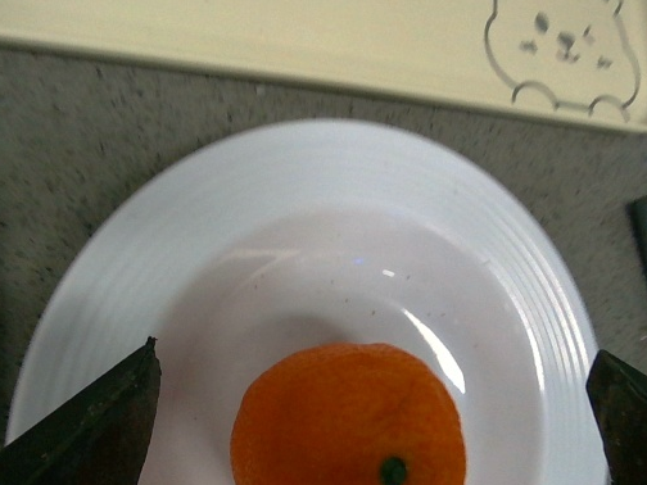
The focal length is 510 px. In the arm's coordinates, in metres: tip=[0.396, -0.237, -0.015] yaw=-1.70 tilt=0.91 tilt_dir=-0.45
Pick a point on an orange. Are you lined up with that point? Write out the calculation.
Orange: pixel (348, 457)
Going straight down, the gripper lands at: (294, 388)
Gap right in the image ≈ 0.010 m
Gap up in the image ≈ -0.018 m
Image right, in the arm's axes = (cos(yaw), sin(yaw)) = (cos(-1.70), sin(-1.70)) = (-0.129, -0.992)
Image up, in the arm's axes = (-sin(yaw), cos(yaw)) = (0.992, -0.129)
Move = gap right * image right + gap up * image up = 0.010 * (-0.129, -0.992) + (-0.018) * (0.992, -0.129) = (-0.019, -0.008) m
New position = tip + move = (0.396, -0.237) + (-0.019, -0.008) = (0.377, -0.245) m
Distance to move = sqrt((-0.019)^2 + (-0.008)^2) = 0.021 m
Lined up (within 0.02 m)? 0.021 >= 0.02, so no
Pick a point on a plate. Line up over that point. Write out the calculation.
Plate: pixel (528, 293)
Going straight down, the gripper lands at: (294, 388)
Gap right in the image ≈ 0.103 m
Gap up in the image ≈ 0.045 m
Image right, in the arm's axes = (cos(yaw), sin(yaw)) = (cos(-1.70), sin(-1.70)) = (-0.129, -0.992)
Image up, in the arm's axes = (-sin(yaw), cos(yaw)) = (0.992, -0.129)
Move = gap right * image right + gap up * image up = 0.103 * (-0.129, -0.992) + 0.045 * (0.992, -0.129) = (0.031, -0.108) m
New position = tip + move = (0.396, -0.237) + (0.031, -0.108) = (0.427, -0.345) m
Distance to move = sqrt(0.031^2 + (-0.108)^2) = 0.112 m
Lined up to begin with (within 0.02 m)? 0.112 >= 0.02, so no
